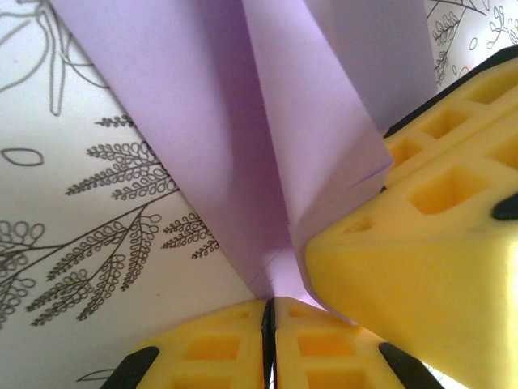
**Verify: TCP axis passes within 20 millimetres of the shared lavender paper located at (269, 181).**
nope

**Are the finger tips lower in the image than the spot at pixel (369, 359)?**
nope

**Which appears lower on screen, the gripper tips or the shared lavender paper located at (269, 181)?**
the gripper tips

